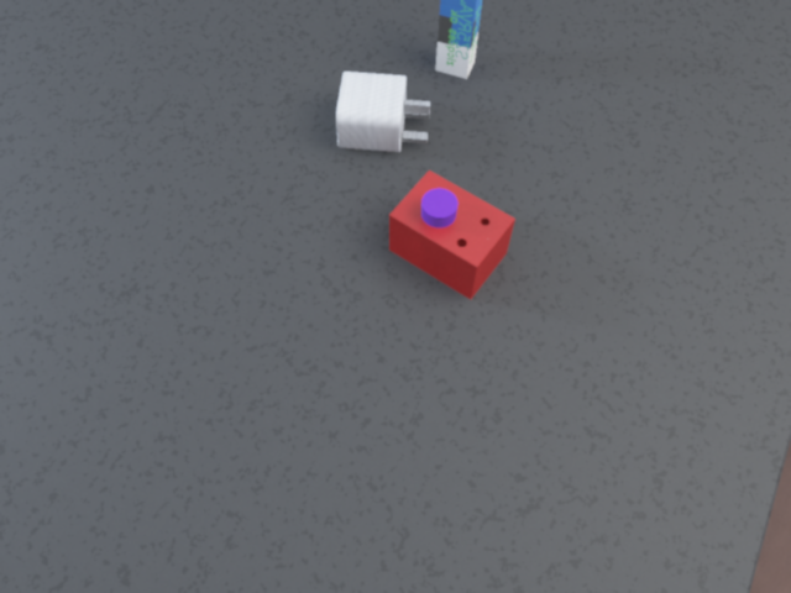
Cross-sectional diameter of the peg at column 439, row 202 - 2.1 cm
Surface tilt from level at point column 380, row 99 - 0°
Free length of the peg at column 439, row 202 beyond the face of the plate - 1.0 cm
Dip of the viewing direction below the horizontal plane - 61°
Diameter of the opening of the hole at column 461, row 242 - 0.6 cm
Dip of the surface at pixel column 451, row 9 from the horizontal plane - 90°
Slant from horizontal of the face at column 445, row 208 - 1°
